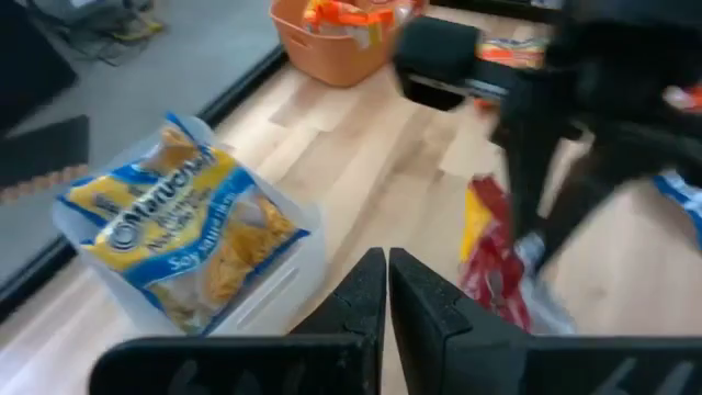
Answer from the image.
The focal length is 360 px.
(1) Tell me the distance between the camera and the spot at column 183, row 46.
Solution: The depth is 2.292 m.
(2) Estimate how far from the lens the spot at column 485, row 121 is.
Solution: The depth is 0.402 m.
(3) distance the spot at column 410, row 322 and the spot at column 27, row 122
Solution: Somewhere around 2.630 m.
(4) Find the distance between the spot at column 190, row 122 and the camera.
Solution: About 0.319 m from the camera.
(5) Need depth of the spot at column 405, row 271 from the camera.
Solution: It's 0.087 m away.
(6) Depth estimate for the spot at column 410, row 322, please.
Solution: 0.078 m from the camera.
(7) How much further away from here is the spot at column 27, row 122 than the spot at column 543, row 161?
Solution: 1.775 m.
